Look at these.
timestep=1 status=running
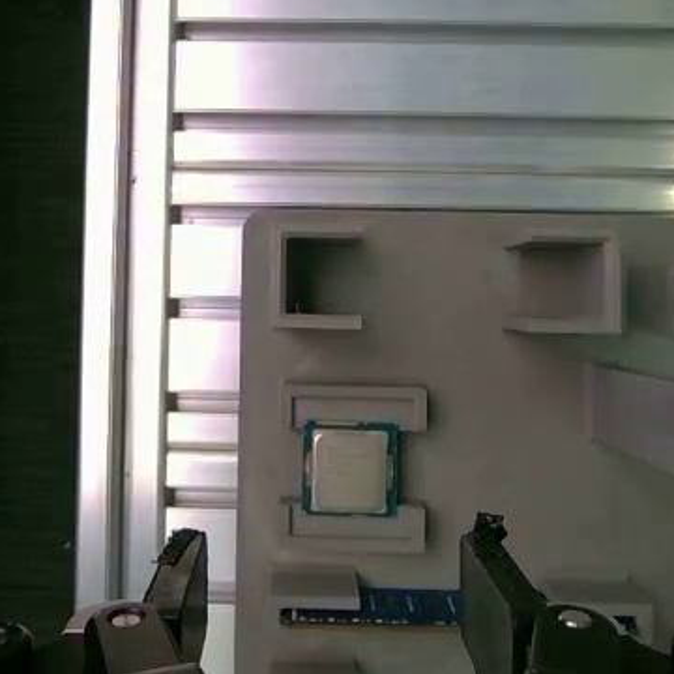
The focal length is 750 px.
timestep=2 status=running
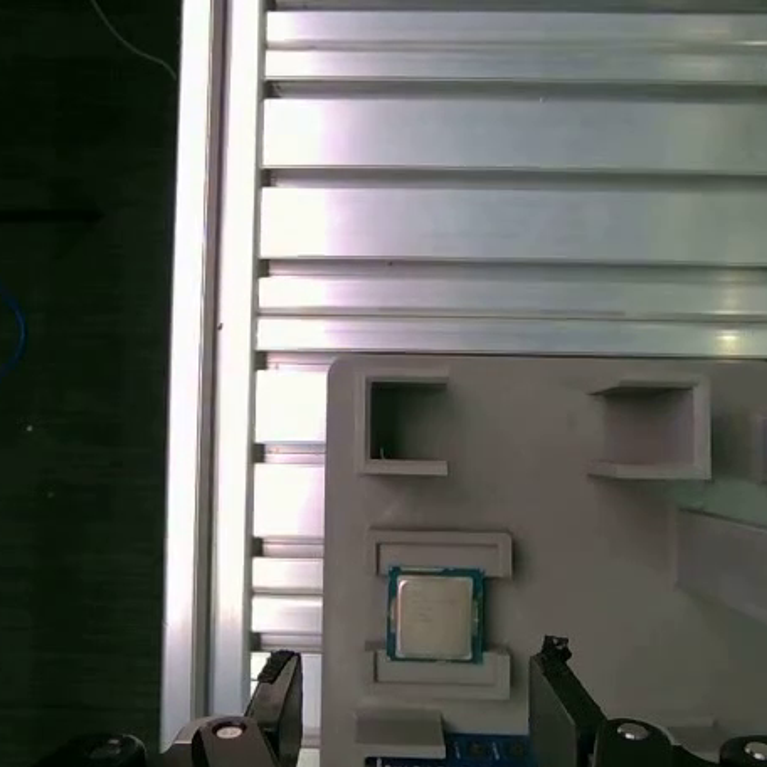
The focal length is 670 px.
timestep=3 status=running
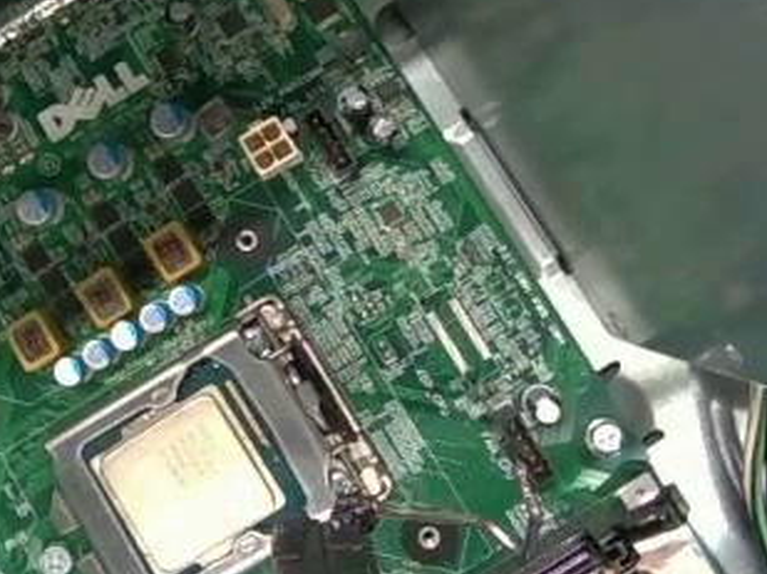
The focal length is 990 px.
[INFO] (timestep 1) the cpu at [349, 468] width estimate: 3.9 cm
